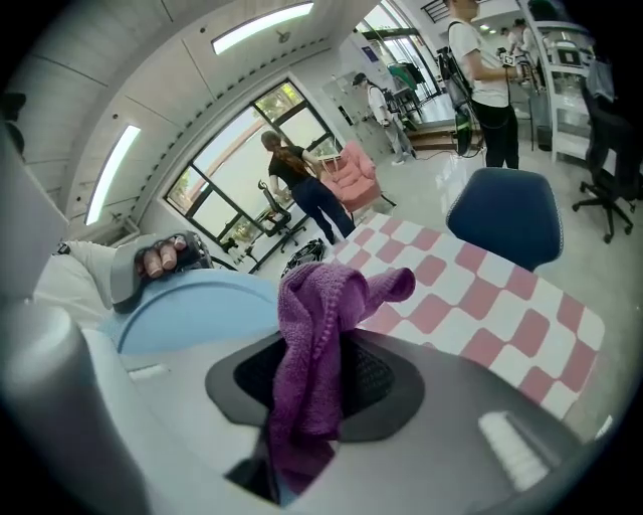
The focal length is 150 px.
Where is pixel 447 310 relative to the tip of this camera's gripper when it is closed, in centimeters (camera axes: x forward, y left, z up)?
(15.2, -28.8, -6.9)

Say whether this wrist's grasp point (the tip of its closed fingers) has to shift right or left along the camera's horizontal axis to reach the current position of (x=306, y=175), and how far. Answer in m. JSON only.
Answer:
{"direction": "left", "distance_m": 0.106}

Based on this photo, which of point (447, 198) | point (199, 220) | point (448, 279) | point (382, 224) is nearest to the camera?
point (448, 279)

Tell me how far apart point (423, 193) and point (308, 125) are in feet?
9.472

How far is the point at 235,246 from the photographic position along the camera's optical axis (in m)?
3.155

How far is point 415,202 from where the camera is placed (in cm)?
159.8

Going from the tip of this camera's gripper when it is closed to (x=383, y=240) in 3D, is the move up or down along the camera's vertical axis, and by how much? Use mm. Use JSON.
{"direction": "up", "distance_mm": 98}

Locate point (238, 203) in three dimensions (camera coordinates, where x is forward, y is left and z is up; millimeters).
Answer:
(3036, 1727, 1100)

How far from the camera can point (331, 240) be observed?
6.726 feet

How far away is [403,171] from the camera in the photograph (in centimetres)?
211.6

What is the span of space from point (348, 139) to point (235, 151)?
7.768ft

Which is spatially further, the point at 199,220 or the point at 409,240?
the point at 199,220

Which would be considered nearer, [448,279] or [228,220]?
[448,279]

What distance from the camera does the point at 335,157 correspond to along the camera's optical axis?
1855mm

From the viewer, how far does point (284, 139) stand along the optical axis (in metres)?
2.796

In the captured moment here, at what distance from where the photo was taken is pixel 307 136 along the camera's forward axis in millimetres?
2918

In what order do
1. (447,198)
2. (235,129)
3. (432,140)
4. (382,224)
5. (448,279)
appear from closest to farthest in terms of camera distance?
(448,279) → (382,224) → (447,198) → (432,140) → (235,129)

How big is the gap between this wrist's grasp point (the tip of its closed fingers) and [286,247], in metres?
2.961

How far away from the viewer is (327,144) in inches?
122.49

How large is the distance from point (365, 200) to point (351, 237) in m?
1.259

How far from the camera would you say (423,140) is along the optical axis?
2.051 metres

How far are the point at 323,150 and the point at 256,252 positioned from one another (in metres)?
2.807

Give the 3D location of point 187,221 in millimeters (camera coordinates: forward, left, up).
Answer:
(2717, 2865, 705)

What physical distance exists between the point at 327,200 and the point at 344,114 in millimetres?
2125

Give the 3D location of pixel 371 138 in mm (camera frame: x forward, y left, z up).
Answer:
(2517, -1075, 2306)

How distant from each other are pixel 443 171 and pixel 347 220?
1.532m

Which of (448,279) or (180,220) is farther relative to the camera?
(180,220)
